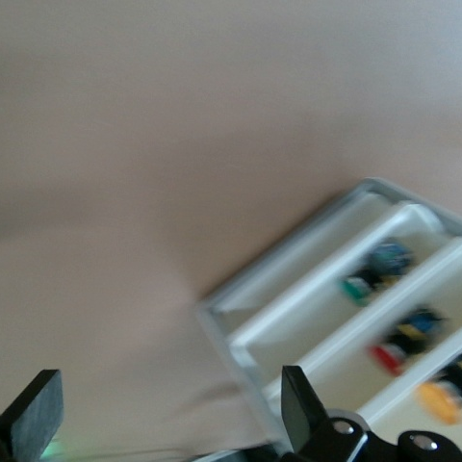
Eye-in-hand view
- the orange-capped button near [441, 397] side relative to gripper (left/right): right
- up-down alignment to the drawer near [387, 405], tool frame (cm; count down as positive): 10
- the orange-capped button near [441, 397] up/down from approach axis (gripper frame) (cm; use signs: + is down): 11
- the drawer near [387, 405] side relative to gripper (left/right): right
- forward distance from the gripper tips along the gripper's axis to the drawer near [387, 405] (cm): 14
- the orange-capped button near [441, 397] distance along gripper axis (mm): 182
